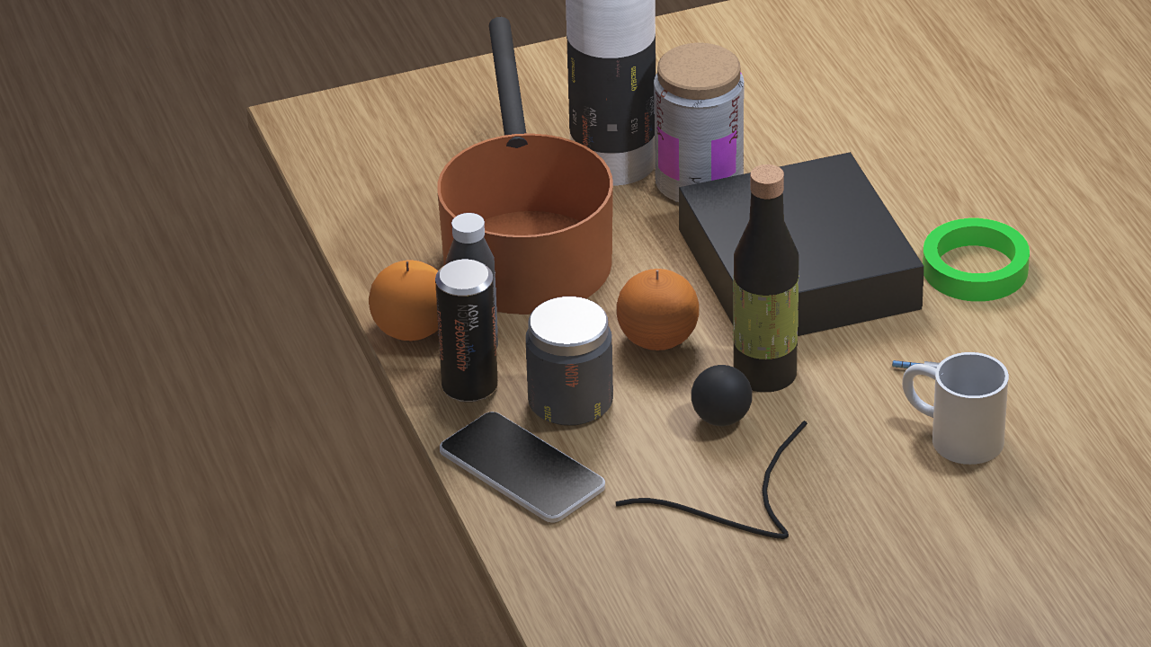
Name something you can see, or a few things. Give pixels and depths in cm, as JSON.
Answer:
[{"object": "can", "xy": [467, 330], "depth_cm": 339.3}, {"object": "ball", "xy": [721, 395], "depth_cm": 337.7}]

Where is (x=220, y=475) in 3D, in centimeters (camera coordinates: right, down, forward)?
(-45.8, 19.7, 475.6)

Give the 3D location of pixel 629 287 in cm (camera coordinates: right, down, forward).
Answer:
(5.0, -3.4, 347.9)

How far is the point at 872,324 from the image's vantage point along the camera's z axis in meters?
3.528

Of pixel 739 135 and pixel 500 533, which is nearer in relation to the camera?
pixel 500 533

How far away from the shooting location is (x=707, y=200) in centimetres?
360.1

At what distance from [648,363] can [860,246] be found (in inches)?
9.32

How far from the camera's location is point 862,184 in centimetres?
361.5

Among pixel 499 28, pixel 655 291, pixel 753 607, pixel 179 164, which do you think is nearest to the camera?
pixel 753 607

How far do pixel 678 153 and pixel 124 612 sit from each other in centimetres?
124.3

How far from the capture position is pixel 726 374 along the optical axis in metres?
3.386

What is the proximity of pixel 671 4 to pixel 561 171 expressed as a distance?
199.0cm

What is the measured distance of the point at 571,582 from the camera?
3.252 meters

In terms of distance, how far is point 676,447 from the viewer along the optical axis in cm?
339.3

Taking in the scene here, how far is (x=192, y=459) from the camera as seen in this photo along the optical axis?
478.3cm

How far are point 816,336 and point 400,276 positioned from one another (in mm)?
401

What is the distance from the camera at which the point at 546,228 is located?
3654 millimetres

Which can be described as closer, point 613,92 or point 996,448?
point 996,448
